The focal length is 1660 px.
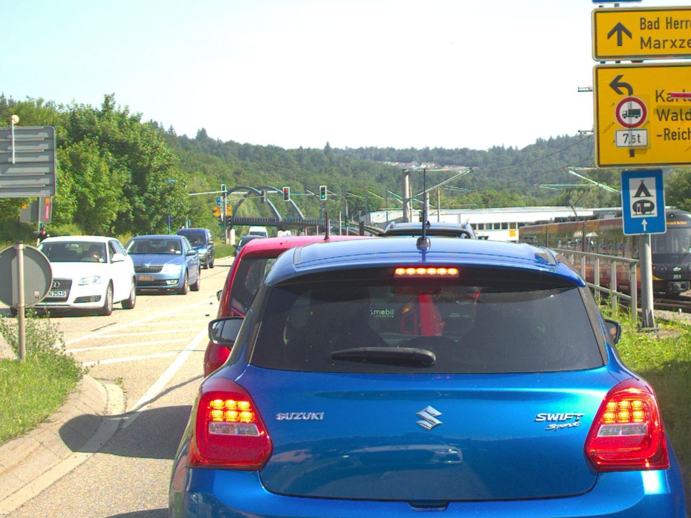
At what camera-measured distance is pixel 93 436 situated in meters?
12.0

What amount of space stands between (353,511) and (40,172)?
5636cm

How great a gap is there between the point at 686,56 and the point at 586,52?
1.14m

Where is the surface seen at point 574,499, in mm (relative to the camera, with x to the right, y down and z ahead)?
(723, 757, 5254)

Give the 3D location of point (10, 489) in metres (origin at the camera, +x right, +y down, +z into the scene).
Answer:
(-1.90, 1.30, 9.44)

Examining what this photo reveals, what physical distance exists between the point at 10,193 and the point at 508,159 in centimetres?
4314

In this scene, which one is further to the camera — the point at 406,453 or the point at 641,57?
the point at 641,57

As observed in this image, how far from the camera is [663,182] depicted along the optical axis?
62.9ft

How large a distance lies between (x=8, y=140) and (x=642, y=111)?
43962 mm

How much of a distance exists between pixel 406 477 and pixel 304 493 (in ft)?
1.08

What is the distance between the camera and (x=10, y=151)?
60247 mm

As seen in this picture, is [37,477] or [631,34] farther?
[631,34]

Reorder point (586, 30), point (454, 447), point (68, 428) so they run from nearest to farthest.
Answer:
1. point (454, 447)
2. point (68, 428)
3. point (586, 30)

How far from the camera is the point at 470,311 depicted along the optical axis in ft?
17.9

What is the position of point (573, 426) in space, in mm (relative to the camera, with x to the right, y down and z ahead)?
(726, 531, 5290)

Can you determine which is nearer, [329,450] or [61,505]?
[329,450]

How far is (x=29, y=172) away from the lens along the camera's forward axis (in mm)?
60429

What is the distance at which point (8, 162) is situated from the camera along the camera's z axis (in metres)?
60.2

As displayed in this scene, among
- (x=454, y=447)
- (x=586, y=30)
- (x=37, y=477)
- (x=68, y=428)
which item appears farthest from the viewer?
(x=586, y=30)

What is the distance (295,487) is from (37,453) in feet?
18.1

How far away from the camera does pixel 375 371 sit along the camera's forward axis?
5.50 metres

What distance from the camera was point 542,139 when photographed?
19238 millimetres

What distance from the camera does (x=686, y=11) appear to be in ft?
62.6
